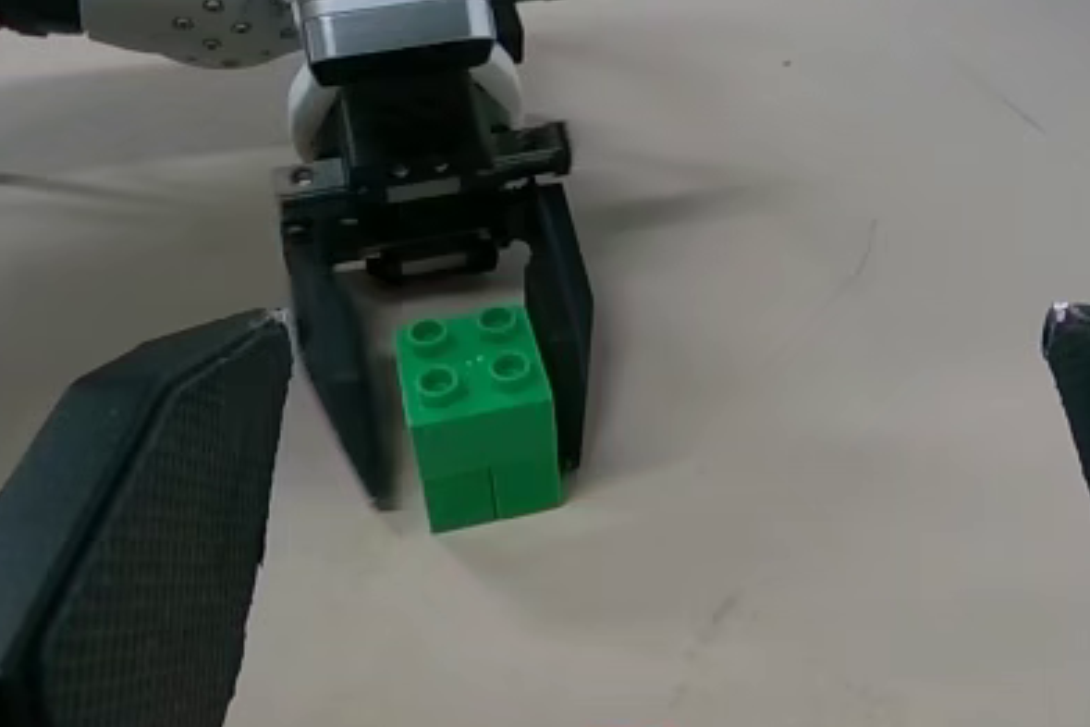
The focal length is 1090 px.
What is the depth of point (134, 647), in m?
0.066
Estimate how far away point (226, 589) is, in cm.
8.2
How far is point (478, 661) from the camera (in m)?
0.237
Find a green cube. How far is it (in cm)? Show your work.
Position in the image: (478, 403)
Endpoints: (461, 317), (500, 516)
Apparent size = √((500 − 461)² + (516 − 317)²) = 203 px
Actual size ≈ 4.8 cm
Depth = focal length × actual size ÷ apparent size = 1090 × 4.8 ÷ 203 = 25.8 cm
